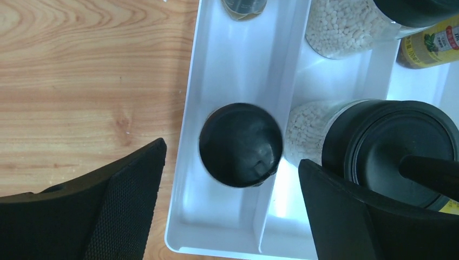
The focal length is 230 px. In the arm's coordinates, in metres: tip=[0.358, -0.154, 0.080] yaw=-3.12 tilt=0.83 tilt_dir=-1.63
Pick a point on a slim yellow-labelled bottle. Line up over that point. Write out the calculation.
Slim yellow-labelled bottle: at (429, 48)
Spot straight below the gripper: (227, 148)
Offset right in the image ≈ 0.156 m
Offset up in the image ≈ 0.086 m
Image right, in the arm's axes = (cos(yaw), sin(yaw)) = (cos(-3.12), sin(-3.12)) = (-1.000, -0.022)
Image up, in the arm's axes = (-sin(yaw), cos(yaw)) = (0.022, -1.000)
Move = offset right × image right + offset up × image up = 0.156 × (-1.000, -0.022) + 0.086 × (0.022, -1.000) = (-0.154, -0.089) m
Goal = tip + move = (0.358, -0.154) + (-0.154, -0.089) = (0.204, -0.243) m
Length of the move = √((-0.154)² + (-0.089)²) = 0.178 m
Lined up before moving (within 0.02 m)? 0.178 ≥ 0.02, so no
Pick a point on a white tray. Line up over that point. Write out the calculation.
White tray: at (257, 66)
Spot straight below the gripper: (227, 148)
Offset right in the image ≈ 0.026 m
Offset up in the image ≈ 0.075 m
Image right, in the arm's axes = (cos(yaw), sin(yaw)) = (cos(-3.12), sin(-3.12)) = (-1.000, -0.022)
Image up, in the arm's axes = (-sin(yaw), cos(yaw)) = (0.022, -1.000)
Move = offset right × image right + offset up × image up = 0.026 × (-1.000, -0.022) + 0.075 × (0.022, -1.000) = (-0.024, -0.076) m
Goal = tip + move = (0.358, -0.154) + (-0.024, -0.076) = (0.334, -0.230) m
Length of the move = √((-0.024)² + (-0.076)²) = 0.080 m
Lined up before moving (within 0.02 m)? 0.080 ≥ 0.02, so no
